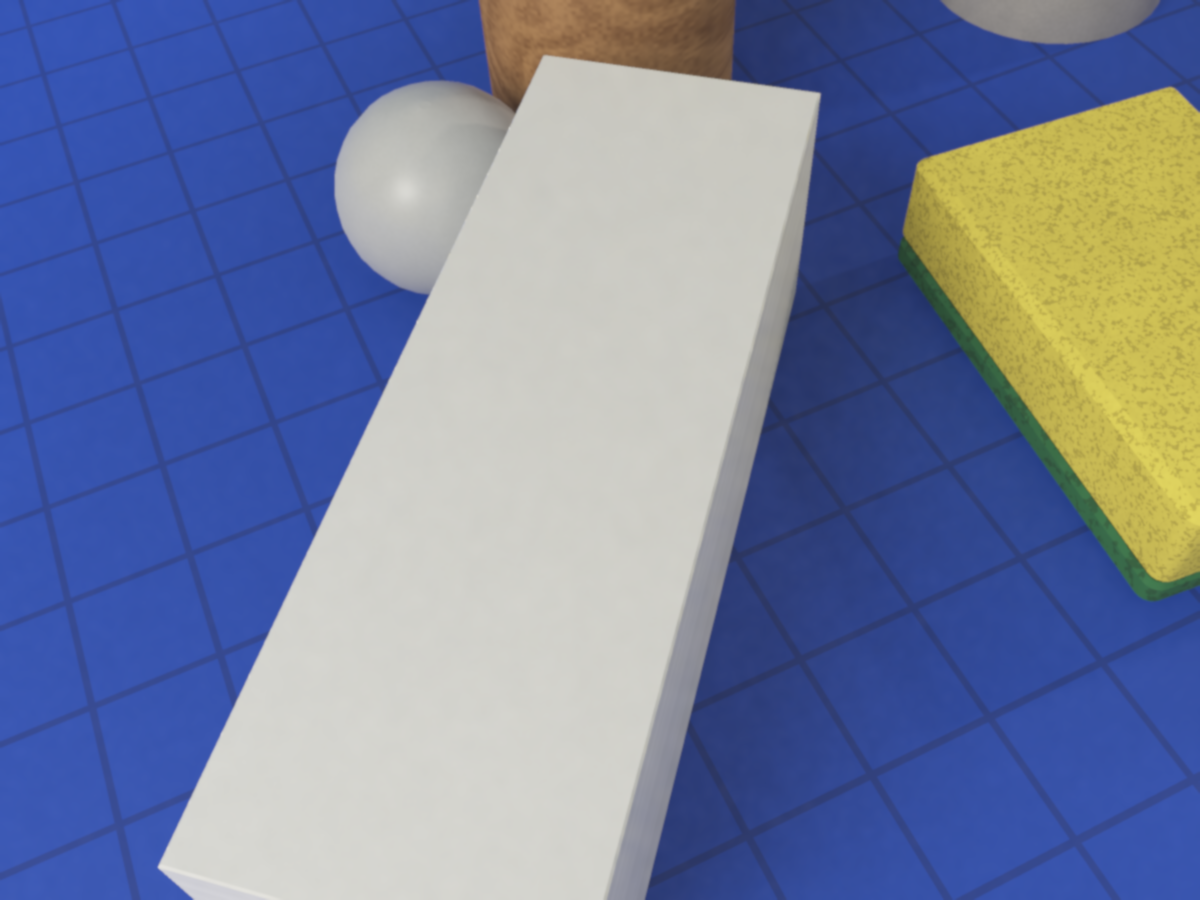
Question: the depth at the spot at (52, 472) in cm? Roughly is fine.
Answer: 24

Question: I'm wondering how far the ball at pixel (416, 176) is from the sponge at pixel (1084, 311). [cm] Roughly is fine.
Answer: 12

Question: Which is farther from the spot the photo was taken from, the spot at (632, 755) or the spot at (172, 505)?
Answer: spot at (172, 505)

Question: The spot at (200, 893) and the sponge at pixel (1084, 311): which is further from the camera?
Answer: sponge at pixel (1084, 311)

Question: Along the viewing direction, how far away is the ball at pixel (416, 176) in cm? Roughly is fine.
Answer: 23

